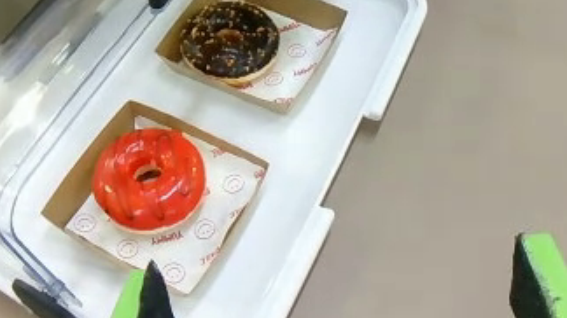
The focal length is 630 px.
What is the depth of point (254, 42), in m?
0.59
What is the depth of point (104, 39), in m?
0.39
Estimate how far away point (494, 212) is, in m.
0.51
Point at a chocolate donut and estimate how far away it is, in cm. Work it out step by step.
Pixel: (231, 42)
Edge pixels: (188, 22), (274, 58)
Size in the image = √((274 - 188)² + (58 - 22)²) = 93 px
Actual size ≈ 9.0 cm
Depth = focal length × actual size / size in the image = 630 × 9.0 / 93 = 61.0 cm
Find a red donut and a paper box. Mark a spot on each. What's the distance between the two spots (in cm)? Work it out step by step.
Red donut: pixel (149, 175), depth ≈ 50.2 cm
Paper box: pixel (308, 42), depth ≈ 61.5 cm
Gap across the image ≈ 17.5 cm
Depth gap = 61.5 - 50.2 = 11.3 cm
Straight-line distance = √(gap across the image² + depth gap²) = √(17.5² + 11.3²) = 20.8 cm
